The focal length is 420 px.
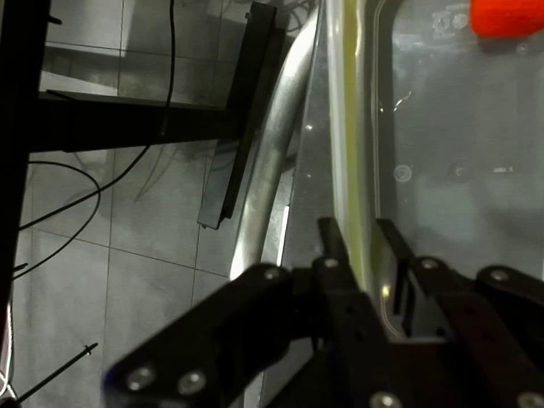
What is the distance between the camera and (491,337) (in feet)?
0.29

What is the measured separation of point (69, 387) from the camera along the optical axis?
5.030ft

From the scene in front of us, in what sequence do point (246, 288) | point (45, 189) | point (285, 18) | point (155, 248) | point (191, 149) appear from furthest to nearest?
1. point (45, 189)
2. point (155, 248)
3. point (191, 149)
4. point (285, 18)
5. point (246, 288)

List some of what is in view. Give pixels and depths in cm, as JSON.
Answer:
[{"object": "tub", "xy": [350, 114], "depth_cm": 19.7}]

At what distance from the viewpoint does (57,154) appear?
1.38m

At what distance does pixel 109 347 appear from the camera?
1448 mm

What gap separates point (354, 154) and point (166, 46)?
1144 mm

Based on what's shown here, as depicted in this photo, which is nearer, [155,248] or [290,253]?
[290,253]

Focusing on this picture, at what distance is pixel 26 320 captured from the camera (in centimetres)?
153.5

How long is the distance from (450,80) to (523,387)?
174 millimetres

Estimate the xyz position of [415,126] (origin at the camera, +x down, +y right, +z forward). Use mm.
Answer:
(-41, 75, 216)

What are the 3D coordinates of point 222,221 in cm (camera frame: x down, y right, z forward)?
(5.3, -14.6, 122.9)

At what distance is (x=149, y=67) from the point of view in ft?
4.02

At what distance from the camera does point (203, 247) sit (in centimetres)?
126.6

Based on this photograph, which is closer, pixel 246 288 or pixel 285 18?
pixel 246 288

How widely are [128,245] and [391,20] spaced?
1.27 m

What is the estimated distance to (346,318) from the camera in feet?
0.31

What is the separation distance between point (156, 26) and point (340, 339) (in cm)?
128.8
